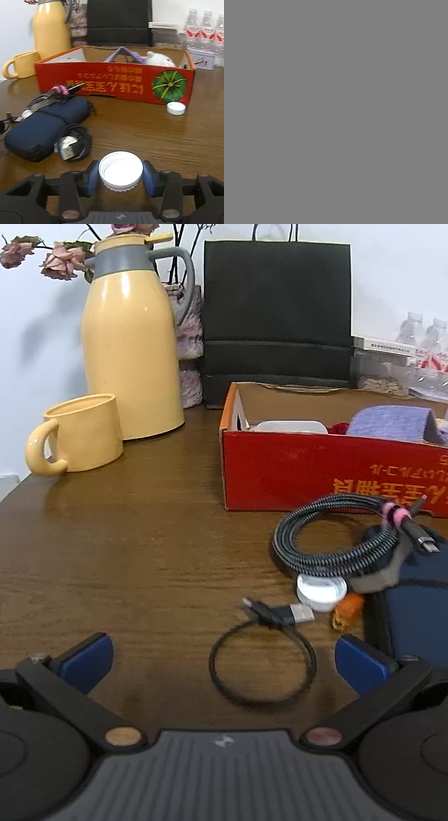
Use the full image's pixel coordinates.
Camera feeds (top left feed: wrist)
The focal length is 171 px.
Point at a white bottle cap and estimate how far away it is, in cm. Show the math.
Position in the image: (121, 171)
Edge pixels: (121, 151), (121, 192)
Apparent size = 192 - 151 = 41 px
True size ≈ 3.6 cm
Distance = focal length · true size / apparent size = 171 · 3.6 / 41 = 15.0 cm
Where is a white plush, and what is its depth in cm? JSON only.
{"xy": [160, 59], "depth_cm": 31.2}
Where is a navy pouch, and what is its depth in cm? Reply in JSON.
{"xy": [46, 127], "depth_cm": 19.8}
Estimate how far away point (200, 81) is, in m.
0.411
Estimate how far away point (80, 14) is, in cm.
57.7
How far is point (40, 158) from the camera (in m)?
0.182
